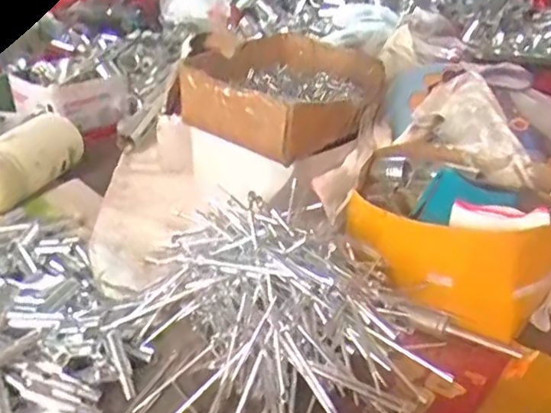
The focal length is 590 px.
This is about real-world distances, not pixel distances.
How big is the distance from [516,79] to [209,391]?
511 millimetres

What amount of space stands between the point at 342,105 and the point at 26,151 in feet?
1.106

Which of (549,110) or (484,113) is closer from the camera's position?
(484,113)

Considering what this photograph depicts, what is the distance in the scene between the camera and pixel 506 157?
0.515 m

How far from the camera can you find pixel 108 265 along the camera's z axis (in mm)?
539

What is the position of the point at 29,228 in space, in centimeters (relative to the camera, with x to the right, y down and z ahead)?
(-23.4, 2.1, 57.9)

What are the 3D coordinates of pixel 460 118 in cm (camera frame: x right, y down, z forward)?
(17.2, -8.2, 53.4)

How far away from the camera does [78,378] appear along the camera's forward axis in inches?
15.91

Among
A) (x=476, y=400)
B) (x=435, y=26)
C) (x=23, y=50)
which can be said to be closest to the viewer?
(x=476, y=400)

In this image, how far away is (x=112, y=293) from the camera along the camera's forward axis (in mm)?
495

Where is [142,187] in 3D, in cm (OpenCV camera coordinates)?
(-15.3, -2.2, 69.3)

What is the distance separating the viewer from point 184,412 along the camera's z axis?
15.63 inches

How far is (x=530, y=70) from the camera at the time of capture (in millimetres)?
707

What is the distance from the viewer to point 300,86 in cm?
66.3

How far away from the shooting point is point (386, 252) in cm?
46.2

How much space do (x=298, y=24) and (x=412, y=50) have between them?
244 millimetres

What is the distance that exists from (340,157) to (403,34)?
8.93 inches

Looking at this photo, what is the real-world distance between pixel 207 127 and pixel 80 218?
16.8cm

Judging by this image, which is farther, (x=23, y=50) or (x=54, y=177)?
(x=23, y=50)

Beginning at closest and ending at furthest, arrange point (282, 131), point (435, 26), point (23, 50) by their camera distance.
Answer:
1. point (282, 131)
2. point (435, 26)
3. point (23, 50)

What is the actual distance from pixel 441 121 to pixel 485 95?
47mm

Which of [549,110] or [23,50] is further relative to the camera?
[23,50]

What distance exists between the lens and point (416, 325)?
456mm
